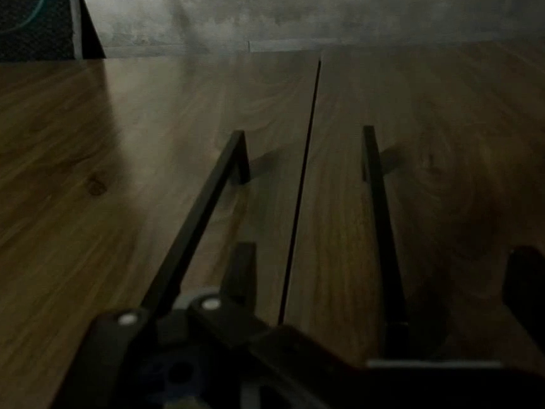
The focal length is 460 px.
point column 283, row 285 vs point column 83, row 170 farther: point column 83, row 170
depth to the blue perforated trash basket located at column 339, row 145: not in this picture
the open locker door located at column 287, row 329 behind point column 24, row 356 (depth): not in the image
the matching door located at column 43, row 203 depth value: 37cm
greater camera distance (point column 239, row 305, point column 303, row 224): point column 303, row 224
